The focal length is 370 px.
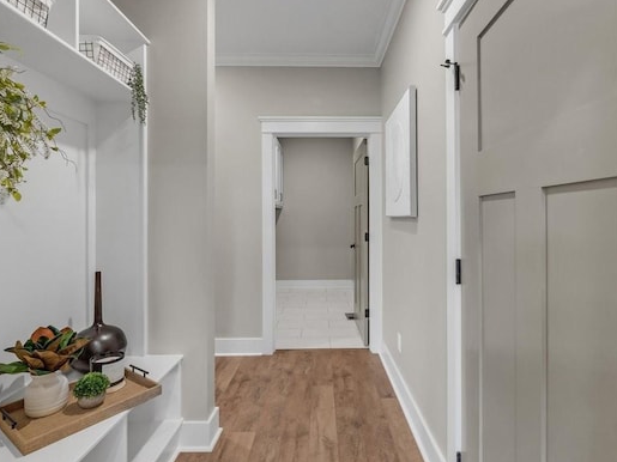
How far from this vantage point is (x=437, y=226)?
5.52 ft

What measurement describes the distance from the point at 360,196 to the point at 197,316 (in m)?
2.35

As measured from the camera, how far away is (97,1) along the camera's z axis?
158 centimetres

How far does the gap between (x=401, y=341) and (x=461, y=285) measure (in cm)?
129

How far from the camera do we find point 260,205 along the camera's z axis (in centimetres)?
341

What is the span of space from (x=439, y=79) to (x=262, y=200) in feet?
6.82

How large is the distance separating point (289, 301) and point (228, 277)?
7.98ft

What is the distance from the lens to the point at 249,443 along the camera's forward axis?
82.1 inches

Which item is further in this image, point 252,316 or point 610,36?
point 252,316

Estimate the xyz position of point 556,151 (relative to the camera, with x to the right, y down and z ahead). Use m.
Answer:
(0.56, -0.18, 0.80)

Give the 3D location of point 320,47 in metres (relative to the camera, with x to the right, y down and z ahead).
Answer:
(0.11, -1.59, 3.12)

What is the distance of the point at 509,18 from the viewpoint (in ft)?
3.25

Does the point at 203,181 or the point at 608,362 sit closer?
the point at 608,362

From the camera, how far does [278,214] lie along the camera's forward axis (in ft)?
21.4

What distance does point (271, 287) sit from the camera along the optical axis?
11.2 feet

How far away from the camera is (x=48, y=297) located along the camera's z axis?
1626 millimetres

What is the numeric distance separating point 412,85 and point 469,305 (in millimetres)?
1328

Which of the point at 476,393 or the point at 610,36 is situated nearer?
the point at 610,36

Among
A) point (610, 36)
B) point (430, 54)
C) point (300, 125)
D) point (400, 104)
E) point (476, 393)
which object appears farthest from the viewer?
point (300, 125)

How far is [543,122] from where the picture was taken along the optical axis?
849 millimetres

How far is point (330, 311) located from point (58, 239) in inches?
148

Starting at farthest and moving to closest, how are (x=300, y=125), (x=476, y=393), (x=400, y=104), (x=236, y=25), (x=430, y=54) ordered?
(x=300, y=125)
(x=236, y=25)
(x=400, y=104)
(x=430, y=54)
(x=476, y=393)

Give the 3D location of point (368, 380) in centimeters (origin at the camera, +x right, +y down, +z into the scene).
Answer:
(47, 115, 284)
